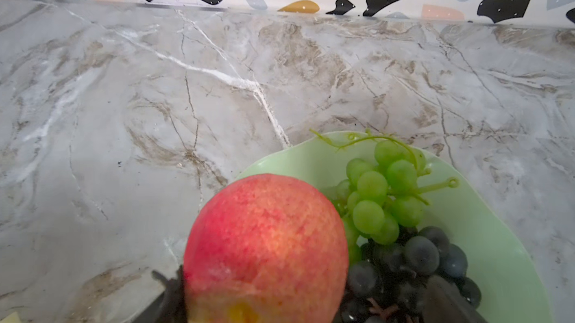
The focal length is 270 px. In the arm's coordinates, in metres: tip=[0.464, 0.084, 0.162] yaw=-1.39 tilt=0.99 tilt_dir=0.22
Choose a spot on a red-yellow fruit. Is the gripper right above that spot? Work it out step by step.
Red-yellow fruit: at (266, 270)
Going straight down, the gripper lands at: (310, 292)
Offset right in the image ≈ -0.012 m
Offset up in the image ≈ 0.005 m
Image right, in the arm's axes = (cos(yaw), sin(yaw)) = (cos(-1.39), sin(-1.39)) = (0.180, -0.984)
Image up, in the arm's axes = (-sin(yaw), cos(yaw)) = (0.984, 0.180)
Move = offset right × image right + offset up × image up = -0.012 × (0.180, -0.984) + 0.005 × (0.984, 0.180) = (0.003, 0.013) m
New position = tip + move = (0.464, 0.084) + (0.003, 0.013) = (0.467, 0.097) m
Distance to move = √(0.003² + 0.013²) = 0.013 m
Lined up (within 0.02 m)? 0.013 < 0.02, so yes
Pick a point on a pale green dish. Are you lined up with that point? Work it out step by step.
Pale green dish: at (494, 232)
Going straight down, the gripper lands at: (310, 292)
Offset right in the image ≈ 0.116 m
Offset up in the image ≈ 0.037 m
Image right, in the arm's axes = (cos(yaw), sin(yaw)) = (cos(-1.39), sin(-1.39)) = (0.180, -0.984)
Image up, in the arm's axes = (-sin(yaw), cos(yaw)) = (0.984, 0.180)
Move = offset right × image right + offset up × image up = 0.116 × (0.180, -0.984) + 0.037 × (0.984, 0.180) = (0.057, -0.107) m
New position = tip + move = (0.464, 0.084) + (0.057, -0.107) = (0.521, -0.023) m
Distance to move = √(0.057² + (-0.107)²) = 0.121 m
Lined up (within 0.02 m)? 0.121 ≥ 0.02, so no
